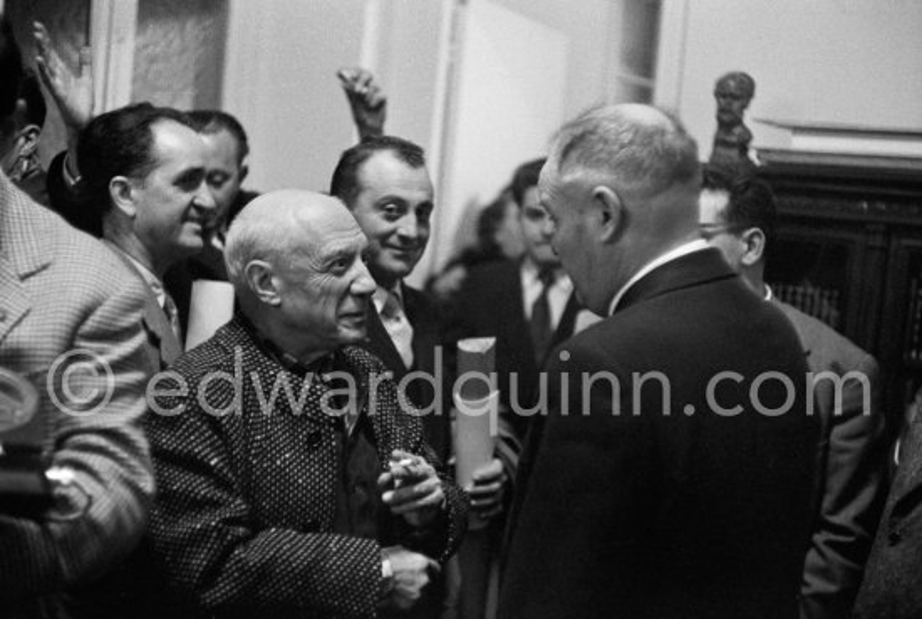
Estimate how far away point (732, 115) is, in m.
4.916
